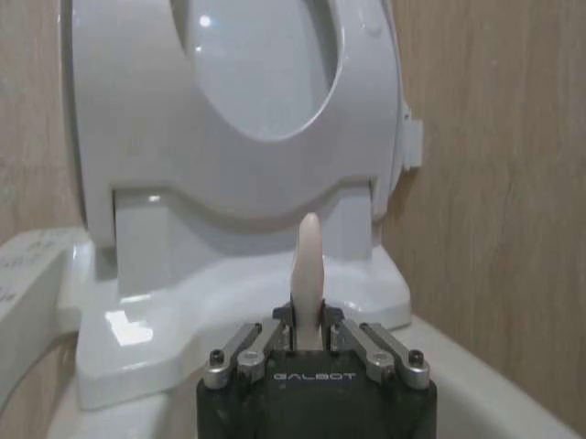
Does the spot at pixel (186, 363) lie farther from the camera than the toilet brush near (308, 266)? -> yes
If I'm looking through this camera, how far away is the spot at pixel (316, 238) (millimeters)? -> around 176 mm
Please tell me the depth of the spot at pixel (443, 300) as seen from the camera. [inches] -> around 26.3 in
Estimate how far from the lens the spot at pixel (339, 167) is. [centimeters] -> around 37.3 cm
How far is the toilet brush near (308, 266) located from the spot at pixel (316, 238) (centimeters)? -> around 1.3 cm
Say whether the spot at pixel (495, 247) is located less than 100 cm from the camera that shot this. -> yes
